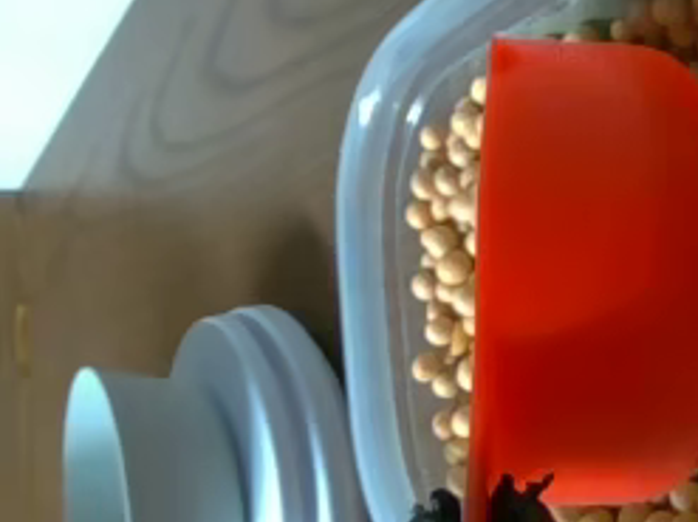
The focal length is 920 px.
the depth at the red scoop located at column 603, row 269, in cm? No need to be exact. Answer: Approximately 10 cm.
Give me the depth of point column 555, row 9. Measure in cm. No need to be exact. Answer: I'd say 15 cm.
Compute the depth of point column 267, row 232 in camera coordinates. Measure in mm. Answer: 433 mm from the camera.
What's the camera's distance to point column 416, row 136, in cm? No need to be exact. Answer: 19 cm from the camera.
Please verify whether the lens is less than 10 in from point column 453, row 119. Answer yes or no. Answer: yes
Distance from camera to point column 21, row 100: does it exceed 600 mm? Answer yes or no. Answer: yes
